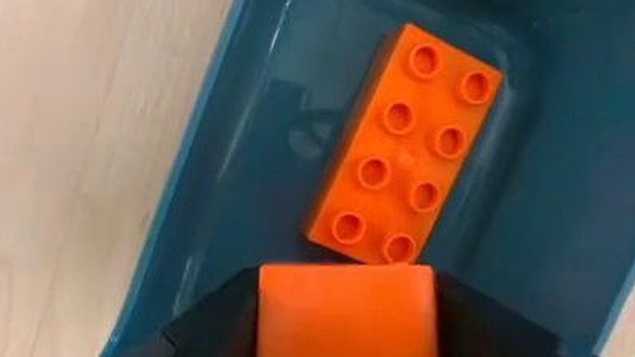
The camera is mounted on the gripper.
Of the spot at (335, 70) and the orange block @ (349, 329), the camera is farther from the spot at (335, 70).
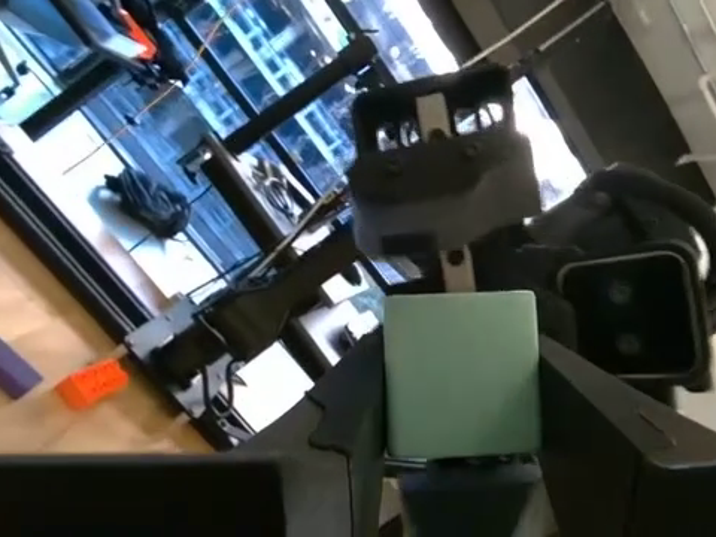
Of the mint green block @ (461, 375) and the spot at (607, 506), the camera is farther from the mint green block @ (461, 375).
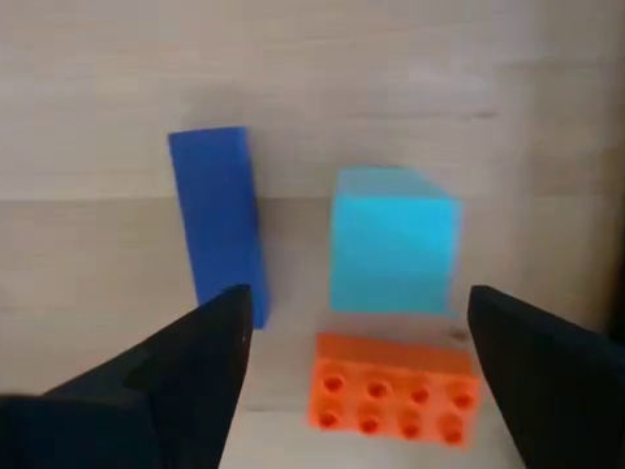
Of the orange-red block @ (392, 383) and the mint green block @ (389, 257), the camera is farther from the orange-red block.
